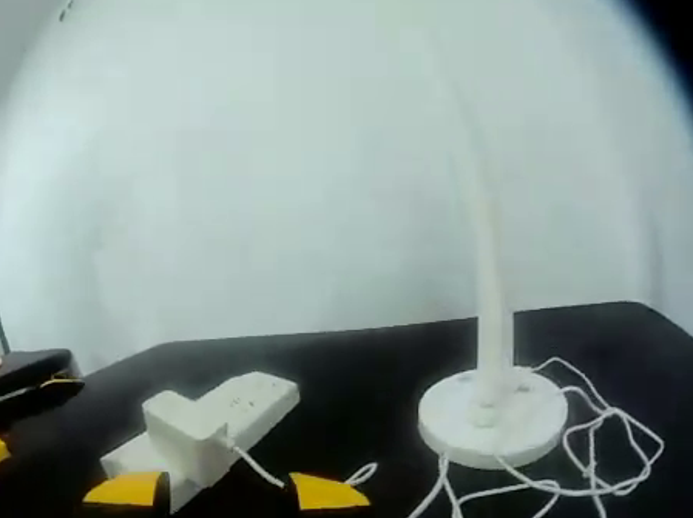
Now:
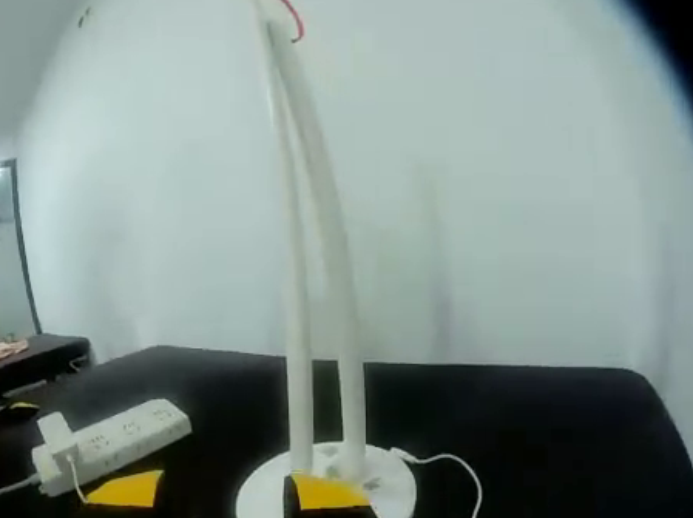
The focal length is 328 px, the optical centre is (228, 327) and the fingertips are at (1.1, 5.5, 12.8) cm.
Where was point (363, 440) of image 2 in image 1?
[515, 374]
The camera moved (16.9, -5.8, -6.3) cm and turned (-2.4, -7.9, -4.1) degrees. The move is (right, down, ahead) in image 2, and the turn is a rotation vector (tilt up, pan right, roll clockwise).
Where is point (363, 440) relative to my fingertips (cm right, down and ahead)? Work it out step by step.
In image 1: (515, 374)
Lens distortion: too large to triangulate
Estimated depth ~ 23.0 cm
Right of the camera ~ 10.6 cm
Down from the camera ~ 8.9 cm
Offset = (right, down, depth) - fingertips = (10.6, 8.9, 23.0) - (1.1, 5.5, 12.8) = (9.5, 3.4, 10.2) cm
If I closed now, would that point be between the fingertips? no
